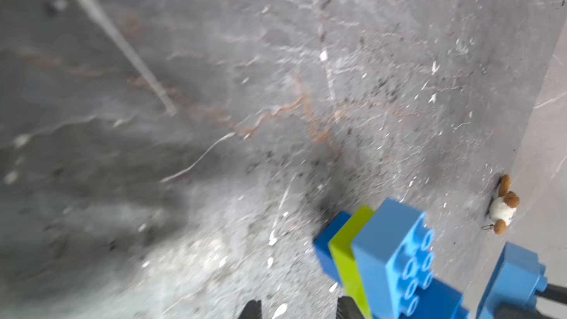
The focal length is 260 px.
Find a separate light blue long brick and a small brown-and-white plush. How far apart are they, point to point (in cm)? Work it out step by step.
Separate light blue long brick: at (394, 256), depth: about 11.1 cm
Small brown-and-white plush: at (502, 207), depth: about 49.2 cm
Gap across the image: about 34.7 cm
Depth gap = 49.2 - 11.1 = 38.1 cm
Distance = sqrt(gap across the image^2 + depth gap^2) = sqrt(34.7^2 + 38.1^2) = 51.5 cm
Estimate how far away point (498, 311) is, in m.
0.178
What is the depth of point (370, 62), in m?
0.156
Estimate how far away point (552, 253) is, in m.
0.558
